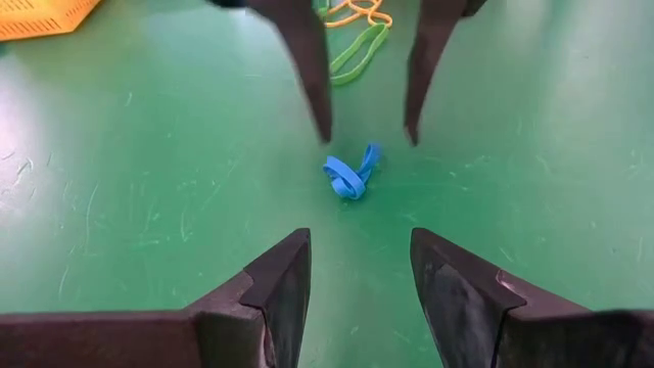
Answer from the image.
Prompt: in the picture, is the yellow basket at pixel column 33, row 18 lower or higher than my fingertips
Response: higher

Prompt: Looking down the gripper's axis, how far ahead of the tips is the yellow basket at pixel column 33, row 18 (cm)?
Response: 28.2 centimetres

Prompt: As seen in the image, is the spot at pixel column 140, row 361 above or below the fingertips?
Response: below

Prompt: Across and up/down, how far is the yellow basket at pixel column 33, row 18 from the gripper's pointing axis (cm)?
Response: left: 31.9 centimetres, up: 10.3 centimetres

